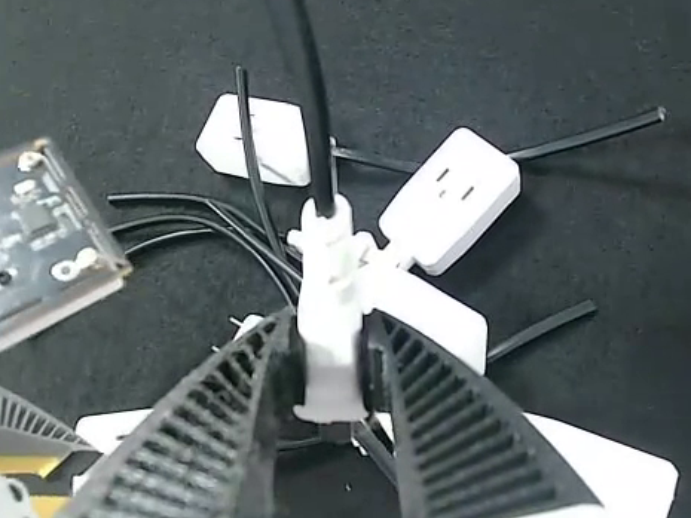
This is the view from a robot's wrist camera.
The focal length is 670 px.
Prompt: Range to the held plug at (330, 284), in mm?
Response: about 127 millimeters

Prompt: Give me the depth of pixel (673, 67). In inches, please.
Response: about 10.0 inches

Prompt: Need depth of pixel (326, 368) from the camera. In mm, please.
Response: about 134 millimeters

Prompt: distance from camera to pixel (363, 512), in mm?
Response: about 223 millimeters

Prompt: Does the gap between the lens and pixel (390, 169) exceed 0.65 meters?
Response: nope

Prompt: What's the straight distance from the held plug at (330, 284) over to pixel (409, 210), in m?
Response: about 0.119 meters

